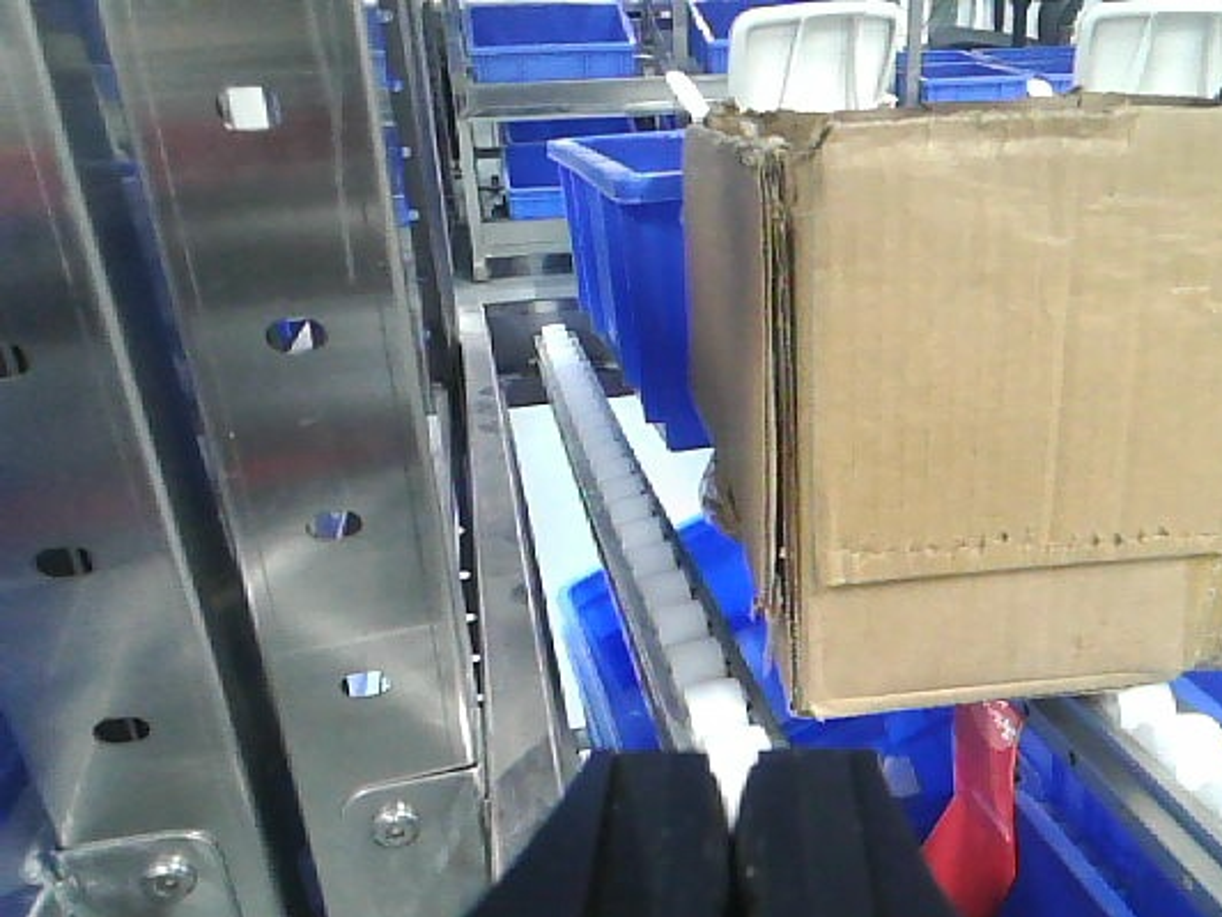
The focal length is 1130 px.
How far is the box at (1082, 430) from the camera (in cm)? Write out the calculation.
Real size ≈ 19.3 cm
Edge pixels: (1075, 100), (1089, 688)
Size in pixels = √((1089 − 1075)² + (688 − 100)²) = 588 px
Depth = focal length × real size ÷ size in pixels = 1130 × 19.3 ÷ 588 = 37.1 cm
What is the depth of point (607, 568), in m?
0.563
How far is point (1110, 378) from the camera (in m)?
0.352
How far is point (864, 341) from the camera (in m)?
0.339
